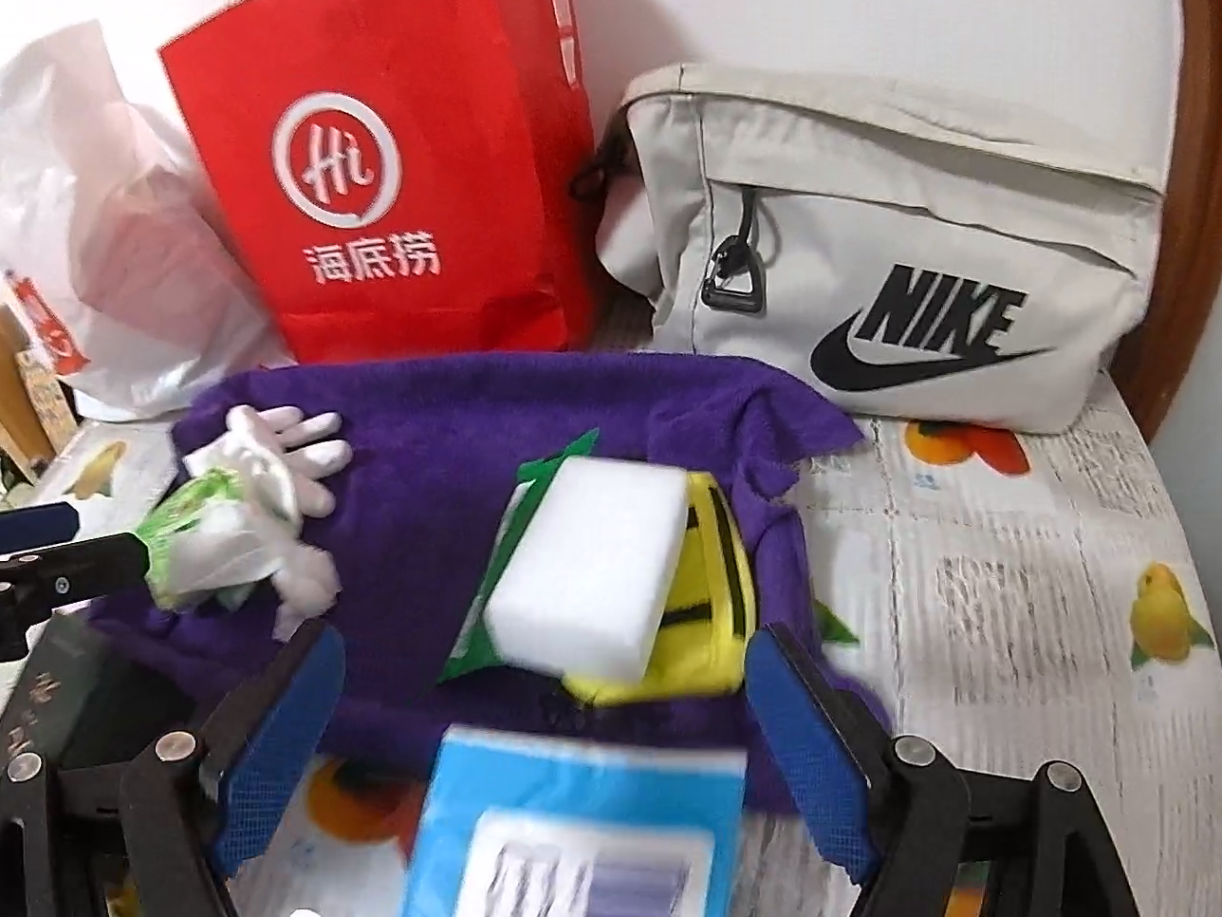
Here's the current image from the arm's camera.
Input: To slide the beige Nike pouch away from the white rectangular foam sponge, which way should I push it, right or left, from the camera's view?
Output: Right.
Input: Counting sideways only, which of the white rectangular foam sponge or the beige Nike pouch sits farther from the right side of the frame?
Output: The white rectangular foam sponge.
